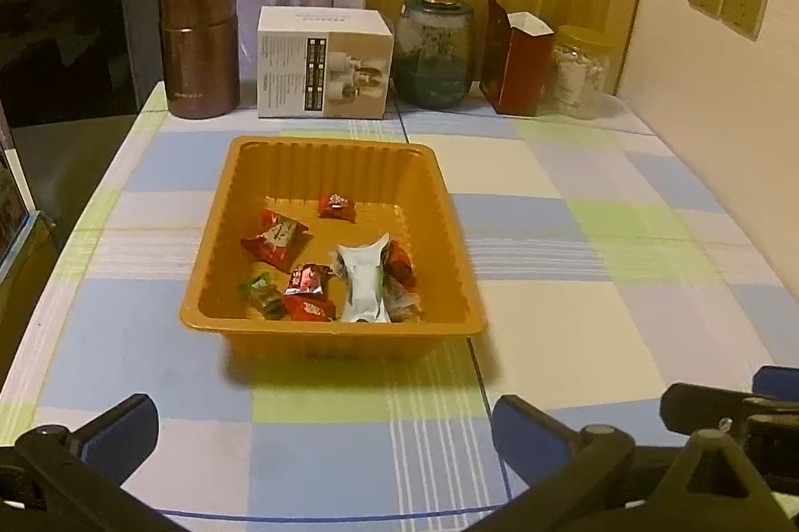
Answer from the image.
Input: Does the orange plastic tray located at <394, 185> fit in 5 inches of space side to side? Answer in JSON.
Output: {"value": false}
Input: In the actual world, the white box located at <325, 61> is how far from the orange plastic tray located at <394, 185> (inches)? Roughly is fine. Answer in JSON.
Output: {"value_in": 9}
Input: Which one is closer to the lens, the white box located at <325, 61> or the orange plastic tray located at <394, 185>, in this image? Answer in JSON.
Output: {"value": "orange plastic tray"}
